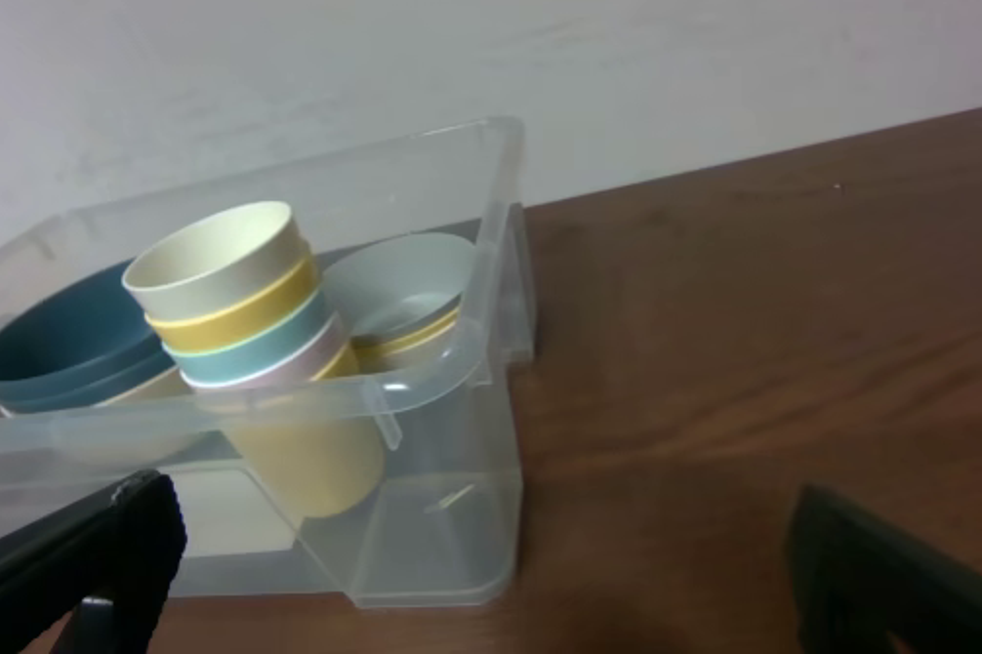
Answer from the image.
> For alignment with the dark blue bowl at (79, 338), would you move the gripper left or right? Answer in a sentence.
Relative to the end effector, the dark blue bowl at (79, 338) falls on the left.
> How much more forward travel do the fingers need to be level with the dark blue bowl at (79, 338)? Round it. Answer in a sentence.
The approach-axis offset between the TCP and the dark blue bowl at (79, 338) is 0.31 m.
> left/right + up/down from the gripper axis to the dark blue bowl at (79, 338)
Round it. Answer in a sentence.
The in-plane displacement from the gripper axis to the dark blue bowl at (79, 338) amounts to 0.28 m to the left and 0.13 m down.
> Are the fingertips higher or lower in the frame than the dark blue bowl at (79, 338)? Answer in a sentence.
The fingertips are lower in the frame.
